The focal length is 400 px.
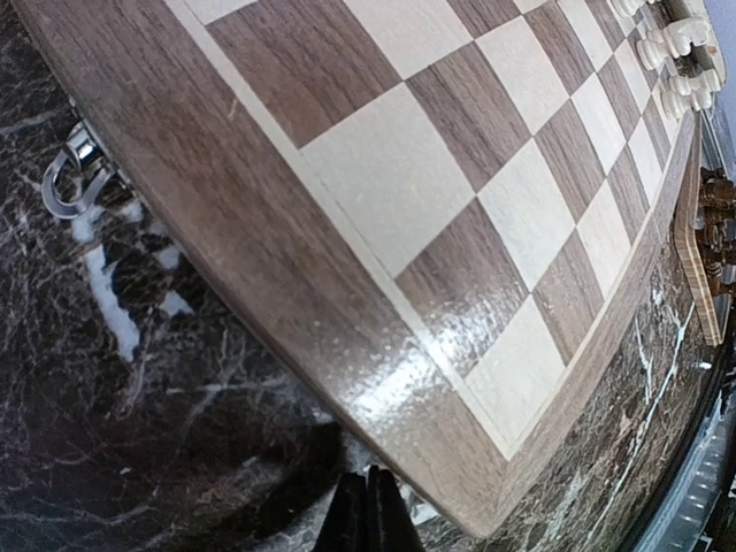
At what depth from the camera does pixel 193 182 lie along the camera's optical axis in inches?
2.37

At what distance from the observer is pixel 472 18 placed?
8.7cm

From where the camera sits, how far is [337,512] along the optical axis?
0.070 m

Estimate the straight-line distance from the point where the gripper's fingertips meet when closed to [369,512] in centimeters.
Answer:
1.9

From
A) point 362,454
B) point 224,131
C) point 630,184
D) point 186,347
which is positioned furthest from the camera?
point 630,184

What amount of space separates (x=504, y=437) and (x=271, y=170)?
3.41 inches

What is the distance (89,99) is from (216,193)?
2.9 cm

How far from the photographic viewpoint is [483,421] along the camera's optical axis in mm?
91

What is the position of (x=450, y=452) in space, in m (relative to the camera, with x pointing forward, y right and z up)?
(0.086, 0.022, -0.042)

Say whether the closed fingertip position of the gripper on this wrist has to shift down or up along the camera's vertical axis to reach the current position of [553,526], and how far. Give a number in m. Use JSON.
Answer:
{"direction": "down", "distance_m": 0.071}

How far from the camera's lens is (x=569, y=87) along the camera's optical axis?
0.106m

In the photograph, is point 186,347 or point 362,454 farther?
point 362,454

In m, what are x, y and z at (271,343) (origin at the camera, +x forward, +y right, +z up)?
(0.069, -0.015, -0.012)

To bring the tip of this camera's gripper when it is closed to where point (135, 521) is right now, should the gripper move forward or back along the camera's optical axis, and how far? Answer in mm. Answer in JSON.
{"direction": "back", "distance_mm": 17}

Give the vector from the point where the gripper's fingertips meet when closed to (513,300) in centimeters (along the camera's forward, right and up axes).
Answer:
(0.1, 3.6, 4.8)

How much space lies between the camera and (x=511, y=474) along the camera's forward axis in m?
0.098

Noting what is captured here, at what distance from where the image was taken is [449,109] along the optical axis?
0.273 ft

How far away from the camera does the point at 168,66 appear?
0.056m

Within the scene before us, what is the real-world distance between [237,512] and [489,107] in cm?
12.2

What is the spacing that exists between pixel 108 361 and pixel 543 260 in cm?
11.1

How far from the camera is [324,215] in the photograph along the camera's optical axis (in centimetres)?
7.1

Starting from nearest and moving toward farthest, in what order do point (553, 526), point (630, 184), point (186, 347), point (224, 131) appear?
point (224, 131) → point (186, 347) → point (630, 184) → point (553, 526)

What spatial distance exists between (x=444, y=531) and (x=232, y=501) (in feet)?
0.260

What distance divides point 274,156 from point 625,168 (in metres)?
0.131

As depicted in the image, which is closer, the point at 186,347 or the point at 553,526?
the point at 186,347

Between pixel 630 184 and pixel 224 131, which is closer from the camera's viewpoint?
pixel 224 131

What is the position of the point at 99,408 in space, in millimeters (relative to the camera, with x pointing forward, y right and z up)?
(73, -59, -30)
